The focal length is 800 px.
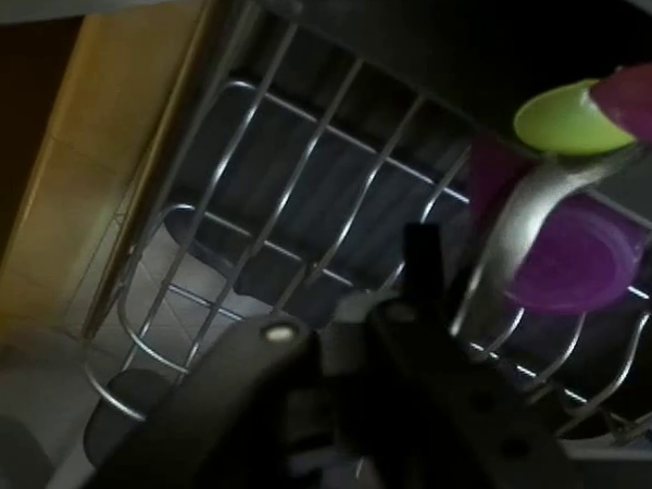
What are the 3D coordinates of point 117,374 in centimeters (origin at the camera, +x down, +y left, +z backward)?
(7.0, 11.2, -45.1)

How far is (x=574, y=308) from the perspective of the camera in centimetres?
27.1

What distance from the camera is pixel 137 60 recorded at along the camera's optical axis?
0.42 m

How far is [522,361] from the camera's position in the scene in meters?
0.44

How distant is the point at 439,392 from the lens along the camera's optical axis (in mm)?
97

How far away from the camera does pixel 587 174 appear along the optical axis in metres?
0.20

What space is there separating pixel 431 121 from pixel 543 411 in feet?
0.68

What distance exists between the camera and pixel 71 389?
618mm

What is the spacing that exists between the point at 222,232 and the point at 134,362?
0.09 m

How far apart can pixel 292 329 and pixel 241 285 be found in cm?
34.8

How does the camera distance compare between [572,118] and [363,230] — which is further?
[363,230]

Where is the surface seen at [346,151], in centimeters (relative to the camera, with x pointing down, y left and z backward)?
(-4.4, -1.0, -37.0)

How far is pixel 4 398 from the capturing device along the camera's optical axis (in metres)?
0.61

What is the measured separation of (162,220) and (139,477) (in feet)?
1.14

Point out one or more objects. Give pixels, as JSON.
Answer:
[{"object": "spoon", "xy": [512, 236]}]

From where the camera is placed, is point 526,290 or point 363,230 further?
point 363,230

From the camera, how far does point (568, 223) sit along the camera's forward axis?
247 mm

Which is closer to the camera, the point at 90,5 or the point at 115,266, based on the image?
the point at 90,5
